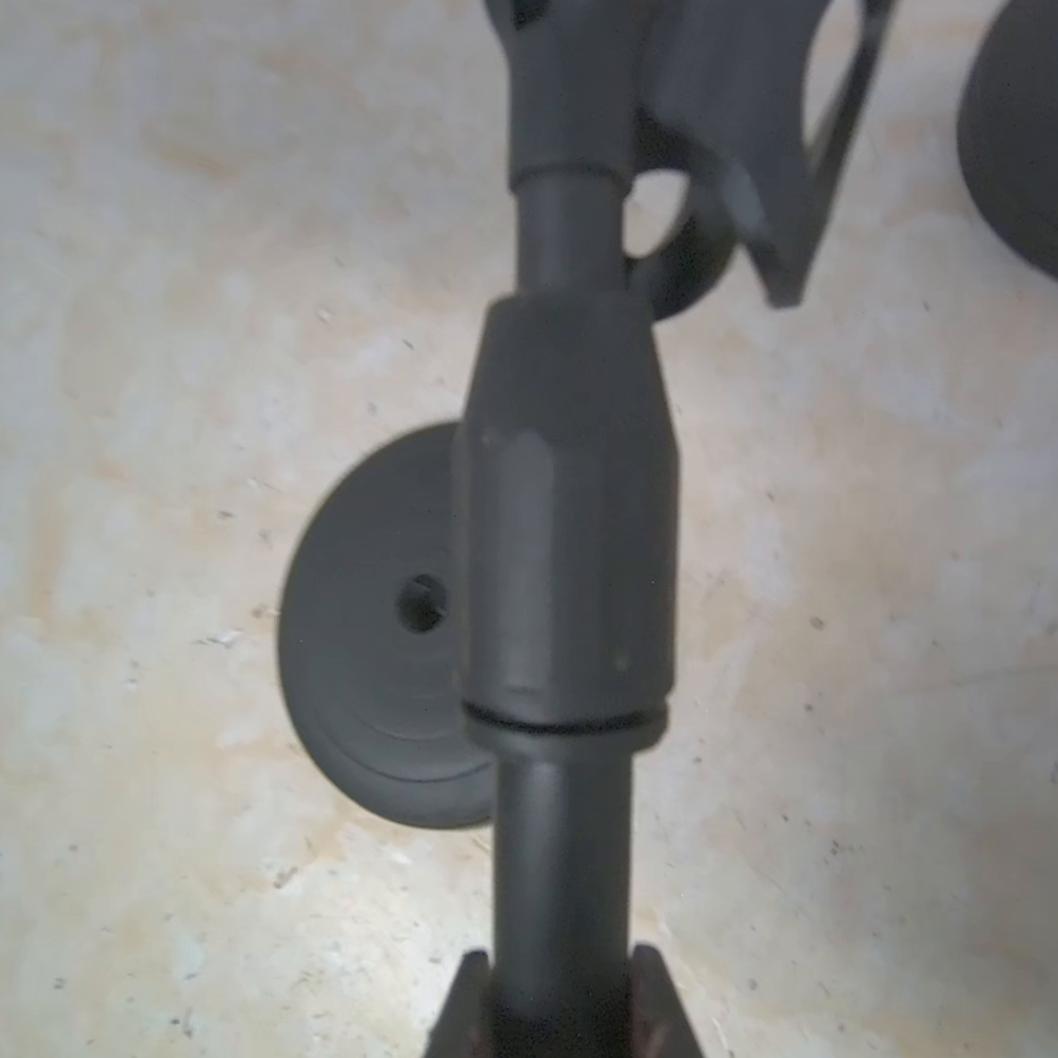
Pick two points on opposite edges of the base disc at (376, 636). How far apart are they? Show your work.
Real size ≈ 10.0 cm
Endpoints: (358, 464), (396, 821)
Size in pixels = √((396 - 358)² + (821 - 464)²) = 359 px
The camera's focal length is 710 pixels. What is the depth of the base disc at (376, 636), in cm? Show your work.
Distance = focal length · real size / size in pixels = 710 · 10.0 / 359 = 19.8 cm
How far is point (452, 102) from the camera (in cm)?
26.6
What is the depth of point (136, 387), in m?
0.281
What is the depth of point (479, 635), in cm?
6.9
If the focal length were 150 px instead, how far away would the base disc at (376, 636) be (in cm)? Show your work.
Distance = focal length · real size / size in pixels = 150 · 10.0 / 359 = 4.2 cm
